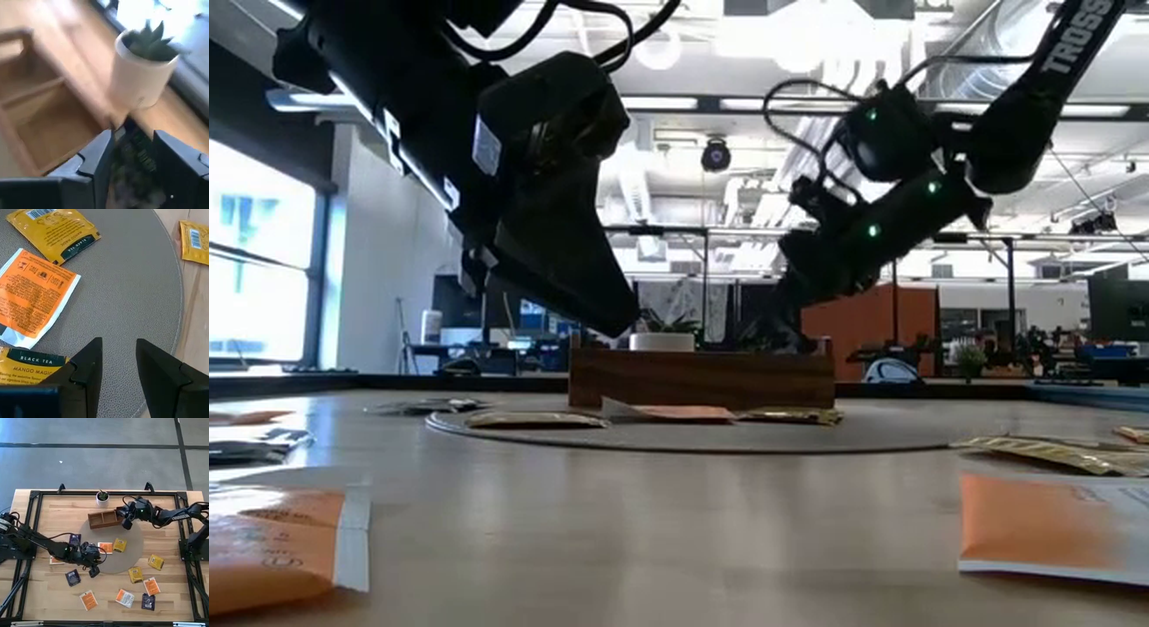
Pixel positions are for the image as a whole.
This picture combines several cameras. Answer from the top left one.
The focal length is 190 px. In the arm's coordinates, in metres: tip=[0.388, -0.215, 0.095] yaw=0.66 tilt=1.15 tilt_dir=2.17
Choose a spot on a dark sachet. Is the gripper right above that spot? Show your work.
Dark sachet: pixel (131, 152)
Going straight down, the gripper lands at: (115, 193)
Offset right in the picture: about 0.015 m
Offset up in the picture: about 0.041 m
Picture right, in the arm's axes = (cos(yaw), sin(yaw)) = (cos(0.66), sin(0.66)) = (0.790, 0.613)
Picture up, in the arm's axes = (-sin(yaw), cos(yaw)) = (-0.613, 0.790)
Move = offset right * picture right + offset up * picture up = 0.015 * (0.790, 0.613) + 0.041 * (-0.613, 0.790) = (-0.013, 0.042) m
New position = tip + move = (0.388, -0.215) + (-0.013, 0.042) = (0.375, -0.173) m
Distance to move = sqrt((-0.013)^2 + 0.042^2) = 0.044 m
Lined up (within 0.02 m)? 0.044 >= 0.02, so no
